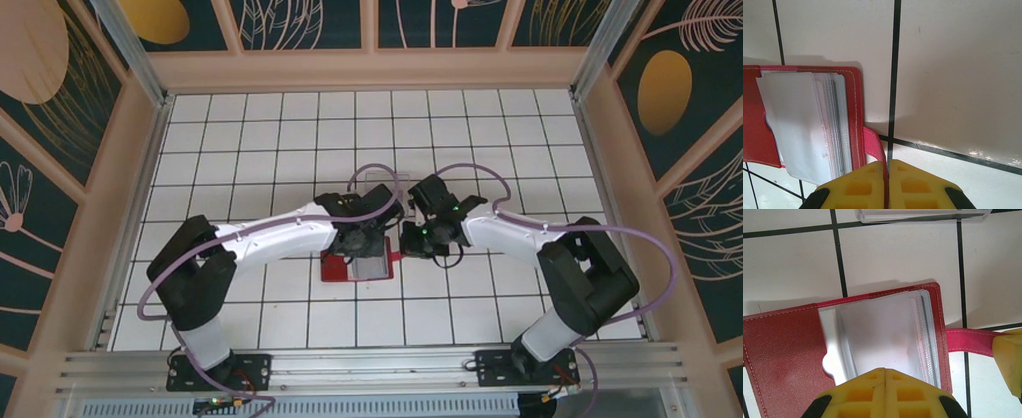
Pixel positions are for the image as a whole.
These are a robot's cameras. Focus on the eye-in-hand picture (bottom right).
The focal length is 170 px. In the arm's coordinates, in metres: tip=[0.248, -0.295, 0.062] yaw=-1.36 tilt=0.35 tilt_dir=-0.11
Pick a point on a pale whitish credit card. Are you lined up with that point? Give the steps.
Pale whitish credit card: at (878, 335)
Where the gripper would land: (877, 349)
Error right in the picture ≈ 0.001 m
Error up in the picture ≈ 0.011 m
Picture right, in the arm's axes = (cos(yaw), sin(yaw)) = (cos(-1.36), sin(-1.36)) = (0.209, -0.978)
Picture up, in the arm's axes = (-sin(yaw), cos(yaw)) = (0.978, 0.209)
Move = error right × picture right + error up × picture up = 0.001 × (0.209, -0.978) + 0.011 × (0.978, 0.209) = (0.011, 0.001) m
Goal = tip + move = (0.248, -0.295) + (0.011, 0.001) = (0.259, -0.294) m
Length of the move = √(0.011² + 0.001²) = 0.011 m
Lined up (within 0.02 m)? 0.011 < 0.02, so yes
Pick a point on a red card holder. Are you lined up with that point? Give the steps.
Red card holder: at (782, 352)
Where the gripper would land: (877, 349)
Error right in the picture ≈ -0.073 m
Error up in the picture ≈ 0.000 m
Picture right, in the arm's axes = (cos(yaw), sin(yaw)) = (cos(-1.36), sin(-1.36)) = (0.209, -0.978)
Picture up, in the arm's axes = (-sin(yaw), cos(yaw)) = (0.978, 0.209)
Move = error right × picture right + error up × picture up = -0.073 × (0.209, -0.978) + 0.000 × (0.978, 0.209) = (-0.015, 0.071) m
Goal = tip + move = (0.248, -0.295) + (-0.015, 0.071) = (0.233, -0.224) m
Length of the move = √((-0.015)² + 0.071²) = 0.073 m
Lined up (within 0.02 m)? 0.073 ≥ 0.02, so no
